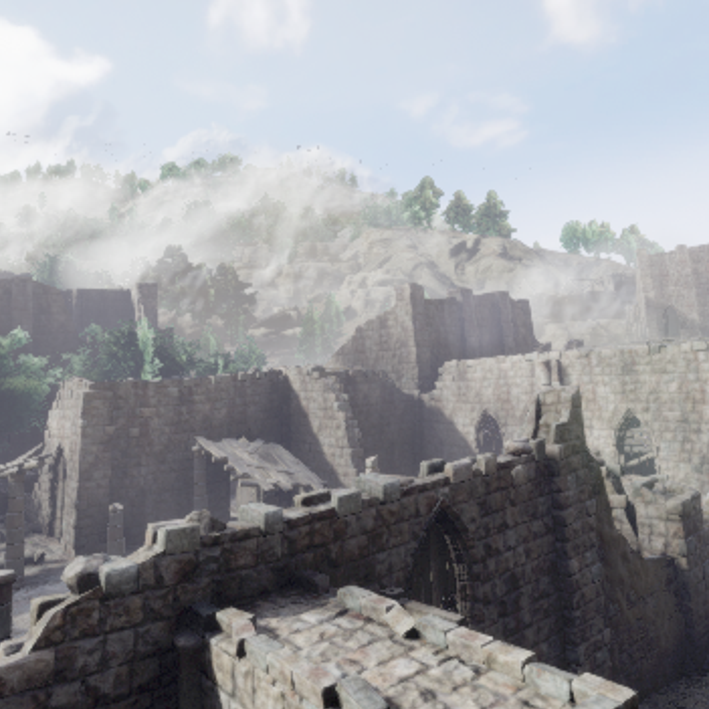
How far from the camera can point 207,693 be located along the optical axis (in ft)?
30.1

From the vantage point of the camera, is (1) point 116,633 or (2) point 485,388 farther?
(2) point 485,388

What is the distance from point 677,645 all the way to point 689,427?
1186 centimetres

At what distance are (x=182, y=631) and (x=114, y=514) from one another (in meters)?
17.7

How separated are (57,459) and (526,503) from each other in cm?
2389

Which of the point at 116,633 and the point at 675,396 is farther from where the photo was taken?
the point at 675,396

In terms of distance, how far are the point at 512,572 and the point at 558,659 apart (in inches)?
97.0

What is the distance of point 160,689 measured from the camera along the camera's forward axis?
9462mm

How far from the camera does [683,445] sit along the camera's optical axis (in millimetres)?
28241

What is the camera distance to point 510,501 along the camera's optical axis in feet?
47.8

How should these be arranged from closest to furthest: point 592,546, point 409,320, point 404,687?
point 404,687 < point 592,546 < point 409,320

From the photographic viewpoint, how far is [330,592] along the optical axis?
34.2 feet

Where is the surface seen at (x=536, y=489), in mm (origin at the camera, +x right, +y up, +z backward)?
(4153, -2979, -15215)

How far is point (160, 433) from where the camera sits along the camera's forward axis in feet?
98.8

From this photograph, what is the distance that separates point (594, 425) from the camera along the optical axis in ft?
103

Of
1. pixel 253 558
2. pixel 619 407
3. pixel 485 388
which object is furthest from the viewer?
pixel 485 388

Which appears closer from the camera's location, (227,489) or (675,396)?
(675,396)

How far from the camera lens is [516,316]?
4848cm

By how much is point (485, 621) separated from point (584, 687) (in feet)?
24.8

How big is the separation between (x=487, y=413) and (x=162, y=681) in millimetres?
28832

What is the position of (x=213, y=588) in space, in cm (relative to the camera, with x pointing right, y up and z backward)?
(-203, -331, -999)

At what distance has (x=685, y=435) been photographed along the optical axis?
28.1 metres

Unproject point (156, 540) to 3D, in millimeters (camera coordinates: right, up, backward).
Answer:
(-2881, -2637, -10007)
